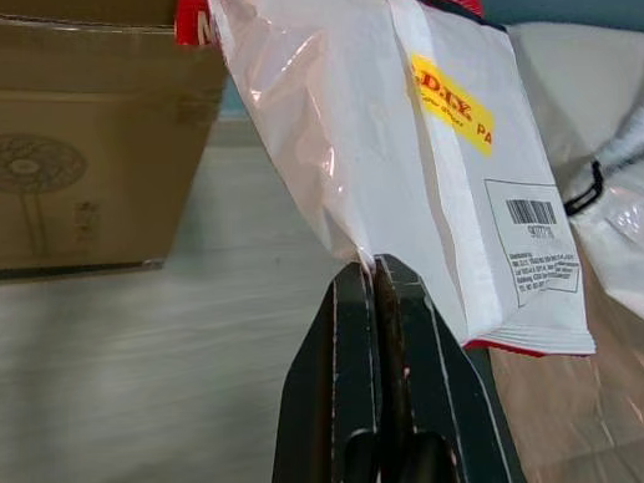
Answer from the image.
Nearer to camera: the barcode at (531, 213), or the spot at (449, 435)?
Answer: the spot at (449, 435)
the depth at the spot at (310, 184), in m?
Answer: approximately 0.11 m
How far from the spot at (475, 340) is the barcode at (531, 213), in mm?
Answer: approximately 54 mm
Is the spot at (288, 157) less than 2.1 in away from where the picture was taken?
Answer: nope
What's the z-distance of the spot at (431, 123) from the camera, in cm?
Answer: approximately 14 cm
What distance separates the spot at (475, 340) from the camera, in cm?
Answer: approximately 13 cm
